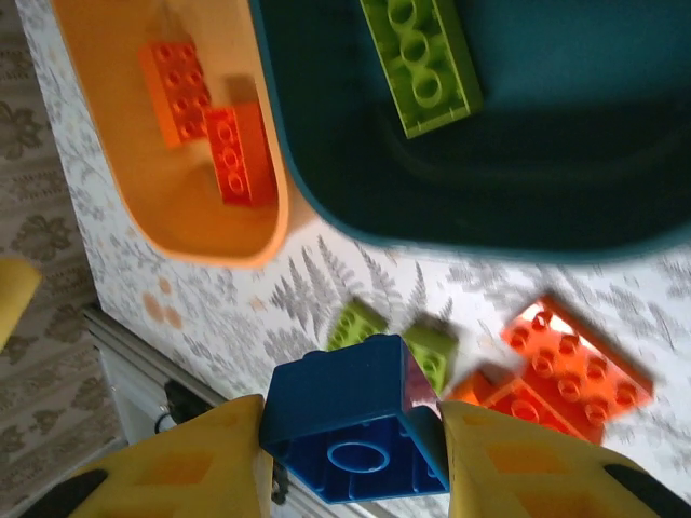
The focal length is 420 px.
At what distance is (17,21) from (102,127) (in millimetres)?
348

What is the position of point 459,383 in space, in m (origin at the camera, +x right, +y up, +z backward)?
(0.067, -0.076, -0.255)

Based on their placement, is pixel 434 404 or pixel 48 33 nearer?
pixel 434 404

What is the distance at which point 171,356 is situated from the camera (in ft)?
1.641

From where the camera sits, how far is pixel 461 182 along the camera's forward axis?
0.662 ft

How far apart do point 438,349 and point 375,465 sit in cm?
15.5

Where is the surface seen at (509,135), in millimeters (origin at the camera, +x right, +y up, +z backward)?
(71, 54, -185)

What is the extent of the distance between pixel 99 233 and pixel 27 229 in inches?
5.39

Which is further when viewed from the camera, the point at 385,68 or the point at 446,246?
the point at 385,68

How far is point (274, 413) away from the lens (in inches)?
3.33

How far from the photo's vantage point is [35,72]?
0.500 meters

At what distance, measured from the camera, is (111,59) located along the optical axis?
271 mm

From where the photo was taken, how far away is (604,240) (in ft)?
0.416

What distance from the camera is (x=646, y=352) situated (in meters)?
0.189

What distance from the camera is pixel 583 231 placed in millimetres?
135

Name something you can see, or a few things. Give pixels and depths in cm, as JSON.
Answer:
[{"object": "teal dish", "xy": [594, 162], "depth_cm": 16.9}]

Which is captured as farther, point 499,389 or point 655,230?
point 499,389

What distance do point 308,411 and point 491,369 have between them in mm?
185
